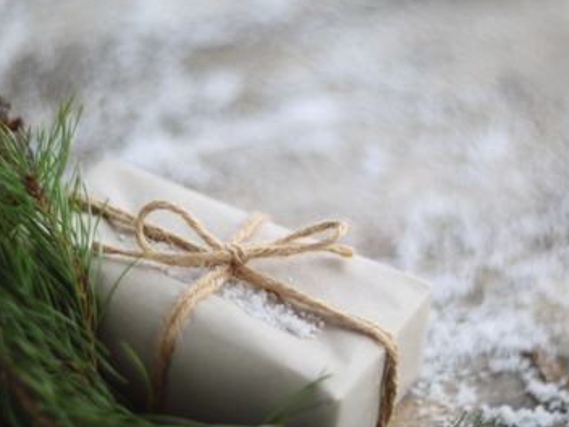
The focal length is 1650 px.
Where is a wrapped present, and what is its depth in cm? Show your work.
Location: (233, 340)
Edge pixels: (97, 243), (411, 382)
Size in pixels = sqrt((411 - 97)**2 + (382 - 243)**2) = 343 px
True size ~ 13.4 cm
Distance from the camera = focal length * true size / size in pixels = 1650 * 13.4 / 343 = 64.5 cm
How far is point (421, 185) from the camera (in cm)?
82.1
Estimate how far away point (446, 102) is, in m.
0.879
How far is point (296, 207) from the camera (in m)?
0.803
